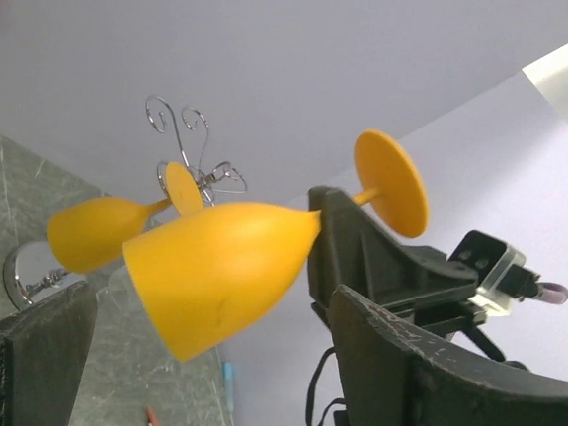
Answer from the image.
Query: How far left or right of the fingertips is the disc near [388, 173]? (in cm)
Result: right 10
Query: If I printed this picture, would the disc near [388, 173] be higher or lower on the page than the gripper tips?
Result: higher
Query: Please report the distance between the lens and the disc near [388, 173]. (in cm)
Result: 25
